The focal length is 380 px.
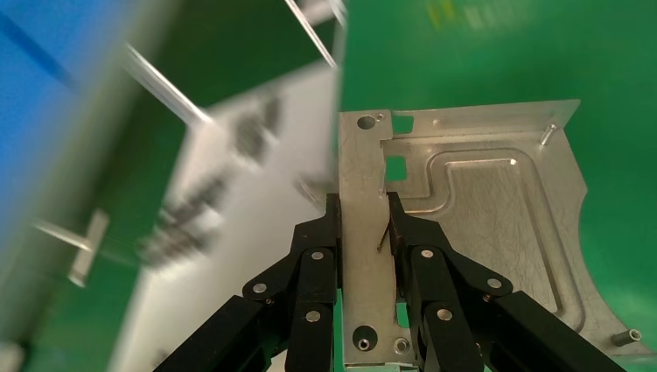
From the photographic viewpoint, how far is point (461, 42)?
462mm

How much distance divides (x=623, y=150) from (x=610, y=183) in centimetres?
3.3

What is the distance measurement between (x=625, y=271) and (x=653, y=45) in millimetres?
224

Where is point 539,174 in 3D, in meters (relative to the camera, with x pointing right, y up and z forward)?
(0.103, 0.005, 0.183)

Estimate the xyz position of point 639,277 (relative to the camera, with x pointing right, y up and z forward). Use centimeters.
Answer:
(22.6, -6.6, 26.7)

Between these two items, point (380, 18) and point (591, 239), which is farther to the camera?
point (380, 18)

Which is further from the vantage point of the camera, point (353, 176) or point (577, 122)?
point (577, 122)

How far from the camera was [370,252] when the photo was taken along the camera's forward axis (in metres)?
0.15

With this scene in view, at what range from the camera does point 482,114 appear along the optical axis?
0.622 feet

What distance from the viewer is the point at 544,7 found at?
430mm

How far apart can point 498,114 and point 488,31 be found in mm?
317

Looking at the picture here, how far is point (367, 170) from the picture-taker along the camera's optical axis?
0.557ft

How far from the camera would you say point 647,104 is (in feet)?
1.06

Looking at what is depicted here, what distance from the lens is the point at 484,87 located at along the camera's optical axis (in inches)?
16.25

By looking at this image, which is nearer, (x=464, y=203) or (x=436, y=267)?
(x=436, y=267)

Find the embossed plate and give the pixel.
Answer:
[499,220]

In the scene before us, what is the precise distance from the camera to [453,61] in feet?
1.48

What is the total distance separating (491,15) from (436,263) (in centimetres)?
44.7
